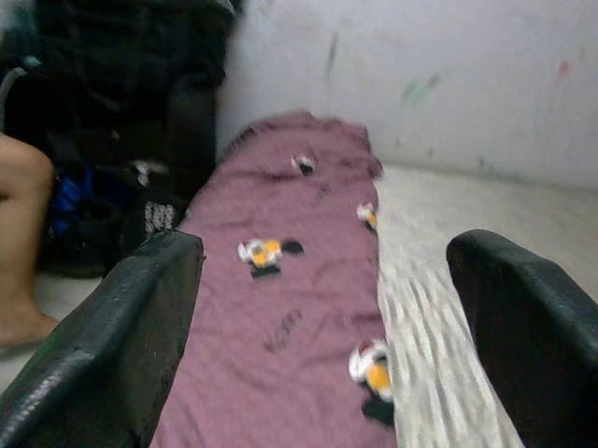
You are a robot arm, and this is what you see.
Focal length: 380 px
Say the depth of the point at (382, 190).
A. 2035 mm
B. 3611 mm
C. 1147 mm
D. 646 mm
C
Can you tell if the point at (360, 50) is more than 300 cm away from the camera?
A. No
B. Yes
A
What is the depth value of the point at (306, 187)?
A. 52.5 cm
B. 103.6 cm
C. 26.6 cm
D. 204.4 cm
B
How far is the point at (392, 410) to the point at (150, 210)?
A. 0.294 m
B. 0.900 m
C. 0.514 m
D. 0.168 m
B
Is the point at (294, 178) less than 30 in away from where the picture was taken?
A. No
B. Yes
A
